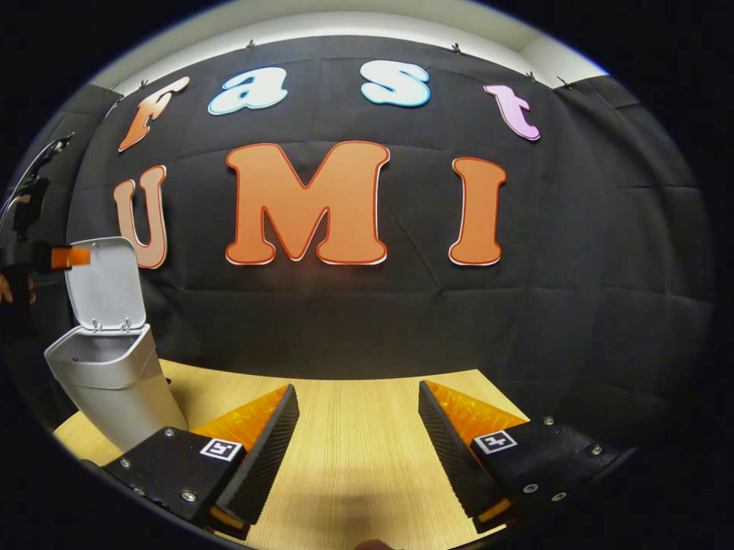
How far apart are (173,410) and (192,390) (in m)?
0.222

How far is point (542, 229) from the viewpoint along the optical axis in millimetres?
565

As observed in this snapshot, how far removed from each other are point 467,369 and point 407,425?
31.4cm

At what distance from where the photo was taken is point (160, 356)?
554 millimetres

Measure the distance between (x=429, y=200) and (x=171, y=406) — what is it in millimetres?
733

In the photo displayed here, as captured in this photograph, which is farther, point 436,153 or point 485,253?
point 485,253

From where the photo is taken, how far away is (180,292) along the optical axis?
19.97 inches

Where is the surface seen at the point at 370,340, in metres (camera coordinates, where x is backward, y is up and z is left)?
(-0.594, -0.186, -0.011)

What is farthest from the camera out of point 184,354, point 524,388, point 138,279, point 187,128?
point 524,388

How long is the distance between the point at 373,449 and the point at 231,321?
482 millimetres

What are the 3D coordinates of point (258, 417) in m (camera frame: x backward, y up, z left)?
(-0.094, -0.082, 0.053)

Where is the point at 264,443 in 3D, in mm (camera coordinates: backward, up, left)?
(-72, -80, 41)

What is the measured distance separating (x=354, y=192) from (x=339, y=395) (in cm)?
56.2

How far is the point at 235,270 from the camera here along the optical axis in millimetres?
510

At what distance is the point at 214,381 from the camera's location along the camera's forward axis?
1.777 ft

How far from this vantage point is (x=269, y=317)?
1.805 ft

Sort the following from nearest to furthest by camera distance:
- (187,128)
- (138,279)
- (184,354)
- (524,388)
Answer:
1. (138,279)
2. (187,128)
3. (184,354)
4. (524,388)

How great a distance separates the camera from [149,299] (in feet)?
1.621

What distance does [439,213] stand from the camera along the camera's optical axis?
20.63 inches

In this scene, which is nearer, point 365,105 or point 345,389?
point 365,105

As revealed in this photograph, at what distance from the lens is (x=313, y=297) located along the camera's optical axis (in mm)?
544

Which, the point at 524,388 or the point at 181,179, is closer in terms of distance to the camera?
the point at 181,179

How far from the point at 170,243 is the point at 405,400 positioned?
76.2 centimetres
